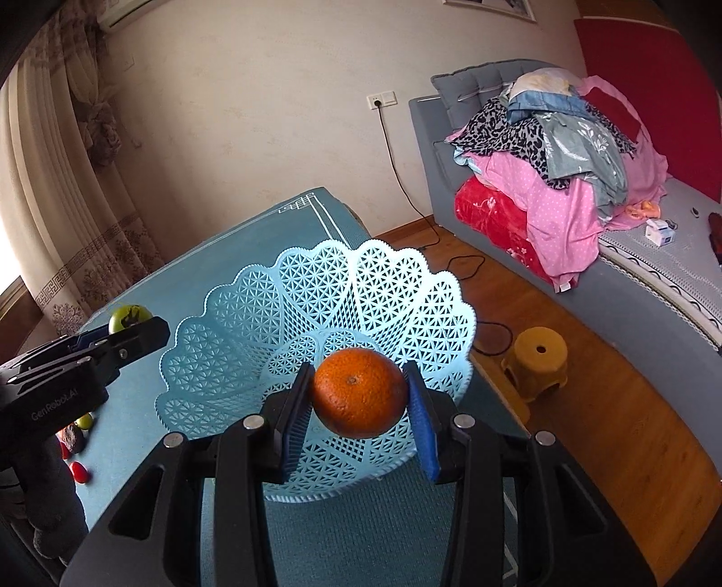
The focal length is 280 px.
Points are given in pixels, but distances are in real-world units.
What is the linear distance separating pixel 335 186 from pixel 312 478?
1.592 m

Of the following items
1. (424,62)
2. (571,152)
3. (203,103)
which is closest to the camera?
(571,152)

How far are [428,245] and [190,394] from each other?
1624 mm

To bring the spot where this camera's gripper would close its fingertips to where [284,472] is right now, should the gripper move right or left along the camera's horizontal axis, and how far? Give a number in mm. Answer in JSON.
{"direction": "left", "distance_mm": 22}

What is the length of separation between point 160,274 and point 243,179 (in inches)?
40.06

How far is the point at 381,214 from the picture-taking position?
1.700m

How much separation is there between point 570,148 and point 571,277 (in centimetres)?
47.6

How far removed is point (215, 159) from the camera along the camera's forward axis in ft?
4.003

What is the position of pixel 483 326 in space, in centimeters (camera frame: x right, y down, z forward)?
(52.3, 11.8, 107.0)

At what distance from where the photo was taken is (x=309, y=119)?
1.274 meters

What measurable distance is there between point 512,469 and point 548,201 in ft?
3.554

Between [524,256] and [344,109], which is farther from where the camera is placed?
[344,109]

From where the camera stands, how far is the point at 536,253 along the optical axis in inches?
38.58

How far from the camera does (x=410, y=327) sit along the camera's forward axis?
20.3 centimetres

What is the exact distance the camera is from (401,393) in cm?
10.1

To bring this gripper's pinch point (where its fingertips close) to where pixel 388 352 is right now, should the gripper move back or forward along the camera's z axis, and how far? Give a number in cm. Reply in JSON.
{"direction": "forward", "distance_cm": 7.8}

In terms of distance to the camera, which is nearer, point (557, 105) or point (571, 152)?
point (571, 152)

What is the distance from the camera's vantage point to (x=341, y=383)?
0.324ft

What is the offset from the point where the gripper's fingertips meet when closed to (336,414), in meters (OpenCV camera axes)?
(-0.009, 0.006, -0.034)

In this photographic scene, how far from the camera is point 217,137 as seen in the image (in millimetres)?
1161

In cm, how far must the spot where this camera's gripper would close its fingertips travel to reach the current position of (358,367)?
2.8

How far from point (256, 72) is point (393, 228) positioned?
4.254 feet

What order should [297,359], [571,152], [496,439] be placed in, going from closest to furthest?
[496,439], [297,359], [571,152]

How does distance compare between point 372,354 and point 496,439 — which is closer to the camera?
point 496,439

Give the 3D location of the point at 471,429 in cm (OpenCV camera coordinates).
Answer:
(3.4, 3.9, 7.1)

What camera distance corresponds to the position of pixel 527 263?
3.500 ft

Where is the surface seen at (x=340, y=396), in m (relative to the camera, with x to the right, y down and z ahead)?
(-0.007, 0.036, 0.096)
